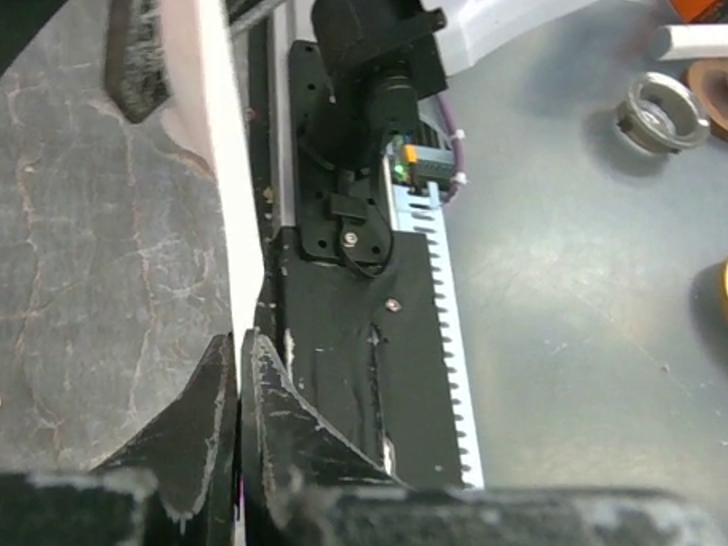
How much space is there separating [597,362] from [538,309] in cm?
5.6

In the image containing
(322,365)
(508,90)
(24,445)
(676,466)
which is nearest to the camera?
(24,445)

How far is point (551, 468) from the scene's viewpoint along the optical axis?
18.98 inches

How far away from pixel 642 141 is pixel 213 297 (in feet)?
1.39

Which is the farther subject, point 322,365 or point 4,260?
point 322,365

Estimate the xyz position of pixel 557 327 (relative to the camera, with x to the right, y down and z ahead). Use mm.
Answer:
(139, 40, 538)

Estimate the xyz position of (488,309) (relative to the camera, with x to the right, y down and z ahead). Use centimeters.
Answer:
(8.7, 2.6, 52.1)

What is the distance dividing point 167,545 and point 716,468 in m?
0.57

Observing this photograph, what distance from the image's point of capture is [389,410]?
452 millimetres

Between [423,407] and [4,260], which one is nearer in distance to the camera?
[4,260]

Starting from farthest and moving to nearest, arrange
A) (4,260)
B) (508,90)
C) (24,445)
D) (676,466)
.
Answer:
1. (508,90)
2. (676,466)
3. (4,260)
4. (24,445)

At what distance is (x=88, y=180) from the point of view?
1.449ft

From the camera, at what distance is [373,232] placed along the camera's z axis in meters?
0.50

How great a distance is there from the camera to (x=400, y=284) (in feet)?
1.63

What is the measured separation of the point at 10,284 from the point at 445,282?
29.8 cm

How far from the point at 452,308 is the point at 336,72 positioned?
0.617 feet

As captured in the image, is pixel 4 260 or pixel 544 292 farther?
pixel 544 292

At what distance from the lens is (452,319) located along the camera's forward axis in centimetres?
50.4

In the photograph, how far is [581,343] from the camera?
0.54 metres

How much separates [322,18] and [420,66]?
0.225ft

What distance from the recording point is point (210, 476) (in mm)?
75

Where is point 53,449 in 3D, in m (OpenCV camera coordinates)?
(-0.172, 0.098, 0.362)

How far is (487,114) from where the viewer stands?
615 mm
